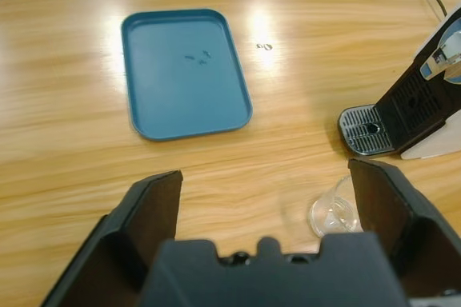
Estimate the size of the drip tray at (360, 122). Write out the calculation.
Physical span ≈ 8.1 cm
Edge pixels: (353, 108), (373, 154)
Span in pixels = √((373 − 353)² + (154 − 108)²) = 50 px
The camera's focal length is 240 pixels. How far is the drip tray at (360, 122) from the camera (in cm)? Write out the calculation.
Distance = focal length × physical span ÷ span in pixels = 240 × 8.1 ÷ 50 = 38.9 cm
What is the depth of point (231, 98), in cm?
37.1
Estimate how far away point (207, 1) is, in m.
0.431
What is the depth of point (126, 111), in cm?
33.9
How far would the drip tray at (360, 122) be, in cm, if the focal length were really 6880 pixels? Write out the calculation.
Distance = focal length × physical span ÷ span in pixels = 6880 × 8.1 ÷ 50 = 1114.6 cm
